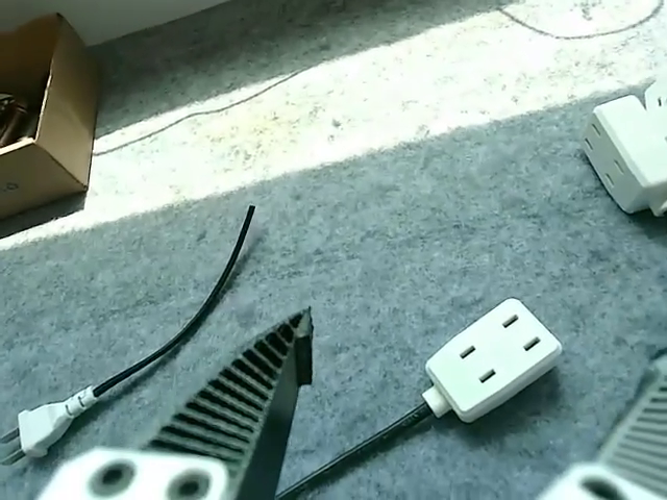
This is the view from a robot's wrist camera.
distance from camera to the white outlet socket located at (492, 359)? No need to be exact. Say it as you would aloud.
Nineteen centimetres.

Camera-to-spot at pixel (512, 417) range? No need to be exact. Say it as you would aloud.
Twenty centimetres.

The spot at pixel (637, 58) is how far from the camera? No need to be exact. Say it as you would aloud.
Twenty-seven centimetres.

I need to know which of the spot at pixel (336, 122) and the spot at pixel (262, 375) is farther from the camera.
The spot at pixel (336, 122).

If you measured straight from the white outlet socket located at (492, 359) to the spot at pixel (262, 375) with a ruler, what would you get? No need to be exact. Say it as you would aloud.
Twelve centimetres.

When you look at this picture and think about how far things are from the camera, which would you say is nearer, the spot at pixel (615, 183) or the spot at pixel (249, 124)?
The spot at pixel (615, 183).

